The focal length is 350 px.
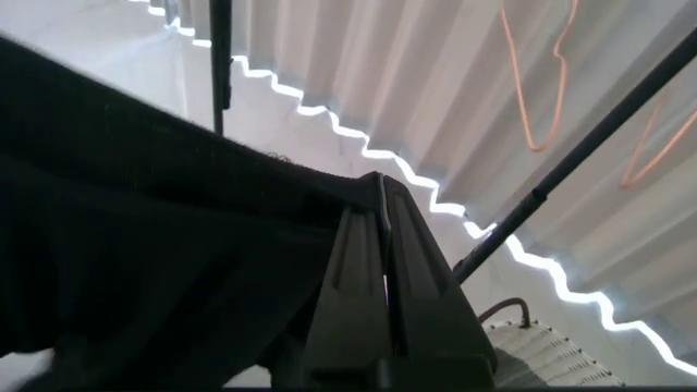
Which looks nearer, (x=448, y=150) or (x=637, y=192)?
(x=637, y=192)

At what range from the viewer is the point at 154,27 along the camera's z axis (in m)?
1.740

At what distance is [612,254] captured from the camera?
1.168 metres

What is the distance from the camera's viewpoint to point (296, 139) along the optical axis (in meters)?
1.534

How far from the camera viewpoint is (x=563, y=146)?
109.7cm

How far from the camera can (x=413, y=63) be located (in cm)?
123.5

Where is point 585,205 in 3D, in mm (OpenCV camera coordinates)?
(794, 25, 1159)

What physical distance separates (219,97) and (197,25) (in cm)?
112.9

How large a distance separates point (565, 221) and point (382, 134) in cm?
75.8

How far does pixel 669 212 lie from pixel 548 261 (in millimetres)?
443

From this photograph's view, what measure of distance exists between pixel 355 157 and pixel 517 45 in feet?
2.464

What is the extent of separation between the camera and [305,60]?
4.929ft

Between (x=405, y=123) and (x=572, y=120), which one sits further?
(x=405, y=123)

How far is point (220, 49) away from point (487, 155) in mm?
936

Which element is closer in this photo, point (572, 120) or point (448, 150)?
point (572, 120)

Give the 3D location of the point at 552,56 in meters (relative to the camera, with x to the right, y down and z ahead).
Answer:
(0.581, -0.400, 0.981)

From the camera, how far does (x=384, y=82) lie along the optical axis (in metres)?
1.340

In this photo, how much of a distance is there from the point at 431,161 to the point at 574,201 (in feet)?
1.694

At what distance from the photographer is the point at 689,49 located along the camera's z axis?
367mm

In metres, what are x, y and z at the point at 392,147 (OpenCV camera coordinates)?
(0.198, -0.217, 1.525)

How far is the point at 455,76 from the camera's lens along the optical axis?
46.00 inches
